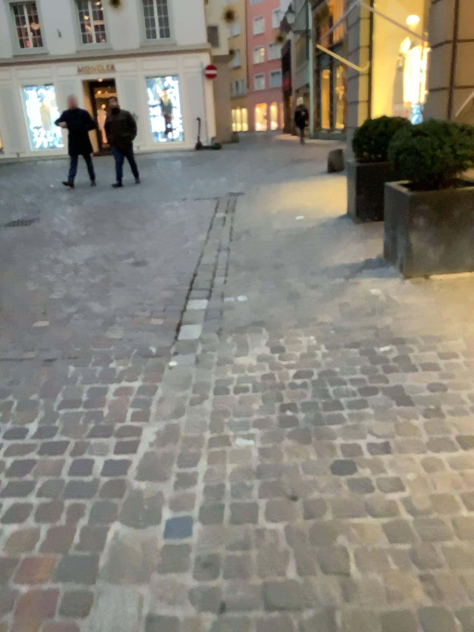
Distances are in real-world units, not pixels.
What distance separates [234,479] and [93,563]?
1.77 ft

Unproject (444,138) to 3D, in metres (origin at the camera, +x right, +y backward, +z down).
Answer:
(1.41, -3.52, -1.16)

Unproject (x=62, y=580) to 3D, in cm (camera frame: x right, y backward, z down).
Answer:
(-50, -148, 77)

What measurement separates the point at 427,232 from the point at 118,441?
2618mm

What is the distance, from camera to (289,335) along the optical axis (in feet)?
9.78

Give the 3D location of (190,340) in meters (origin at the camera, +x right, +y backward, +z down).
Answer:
(-0.27, -3.04, 0.19)

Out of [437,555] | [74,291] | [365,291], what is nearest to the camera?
[437,555]

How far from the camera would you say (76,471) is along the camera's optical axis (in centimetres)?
194

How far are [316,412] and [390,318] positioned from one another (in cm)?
112

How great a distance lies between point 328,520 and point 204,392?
0.98 meters

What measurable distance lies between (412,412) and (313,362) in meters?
0.62

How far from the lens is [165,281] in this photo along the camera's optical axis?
4094mm

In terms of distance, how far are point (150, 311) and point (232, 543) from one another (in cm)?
212

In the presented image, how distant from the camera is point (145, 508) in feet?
5.75

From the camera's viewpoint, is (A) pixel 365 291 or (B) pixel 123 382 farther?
(A) pixel 365 291

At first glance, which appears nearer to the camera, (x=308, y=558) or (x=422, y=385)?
(x=308, y=558)

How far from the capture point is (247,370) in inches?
104

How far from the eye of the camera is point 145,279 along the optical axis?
4168mm

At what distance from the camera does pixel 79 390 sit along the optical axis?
2523 millimetres

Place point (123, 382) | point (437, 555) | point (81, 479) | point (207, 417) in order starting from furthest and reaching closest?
point (123, 382) > point (207, 417) > point (81, 479) > point (437, 555)

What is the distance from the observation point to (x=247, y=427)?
7.07 ft

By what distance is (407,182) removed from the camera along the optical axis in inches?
147

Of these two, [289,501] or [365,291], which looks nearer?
[289,501]
